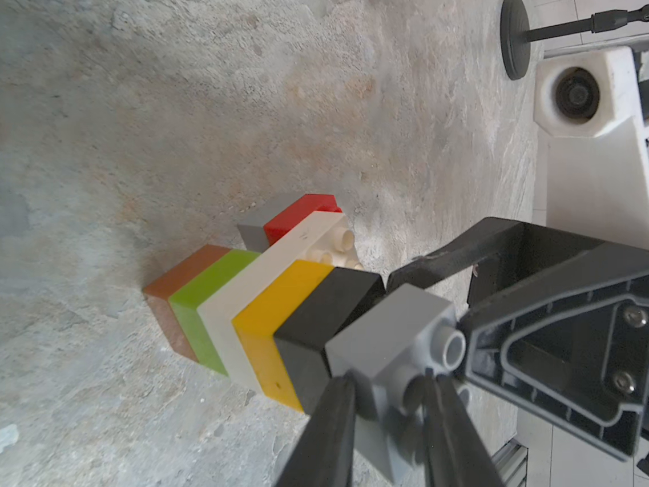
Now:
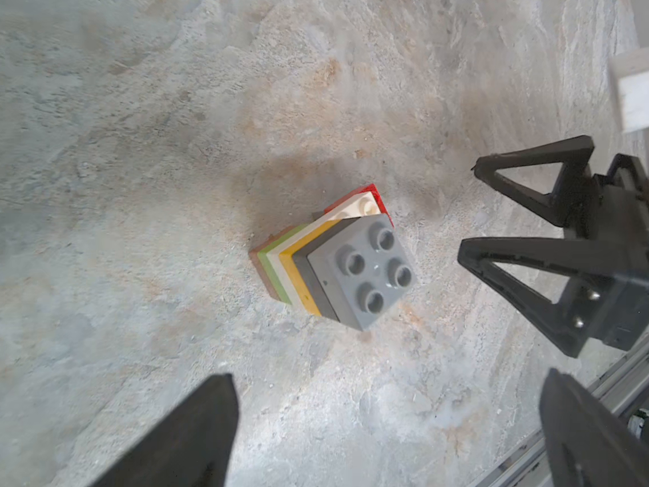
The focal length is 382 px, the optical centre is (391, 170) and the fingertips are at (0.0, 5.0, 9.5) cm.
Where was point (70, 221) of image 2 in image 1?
[73, 69]
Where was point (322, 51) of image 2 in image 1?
[368, 65]
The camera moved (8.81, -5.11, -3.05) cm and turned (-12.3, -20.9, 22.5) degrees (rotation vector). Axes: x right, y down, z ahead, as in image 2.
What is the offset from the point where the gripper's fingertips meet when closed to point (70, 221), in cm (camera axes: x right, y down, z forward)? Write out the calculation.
Match in image 1: (73, 69)
Lens distortion: small
With the camera's turn undone = (73, 69) rotated by (12.3, 20.9, -22.5) degrees = (225, 95)
Disparity in x = 225 − 70 = 155 px
Pixels from centre = 225 − 391 = -166 px
Depth = (focal length × move right − pixels from centre × move ahead) ÷ disparity = (382 × 8.81 − (-166) × (-3.05)) ÷ 155 = (3365.42 − 506.3) ÷ 155 = 2859.12 ÷ 155 = 18.4 cm
Right of the camera ≈ -15.4 cm
Down from the camera ≈ 2.3 cm
Offset = (right, down, depth) − fingertips = (-15.4, 2.3, 18.4) − (0.0, 5.0, 9.5) = (-15.4, -2.7, 8.9) cm
Between the fingers? no
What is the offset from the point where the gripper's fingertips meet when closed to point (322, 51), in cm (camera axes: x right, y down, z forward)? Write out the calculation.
Match in image 1: (368, 65)
Lens distortion: small
With the camera's turn undone = (368, 65) rotated by (12.3, 20.9, -22.5) degrees = (450, -43)
Disparity in x = 450 − 322 = 128 px
Pixels from centre = 450 − 391 = 59 px
Depth = (focal length × move right − pixels from centre × move ahead) ÷ disparity = (382 × 8.81 − 59 × (-3.05)) ÷ 128 = (3365.42 − (-179.95)) ÷ 128 = 3545.37 ÷ 128 = 27.7 cm
Right of the camera ≈ -5.0 cm
Down from the camera ≈ -8.0 cm
Offset = (right, down, depth) − fingertips = (-5.0, -8.0, 27.7) − (0.0, 5.0, 9.5) = (-5.0, -13.0, 18.2) cm
Between the fingers? no
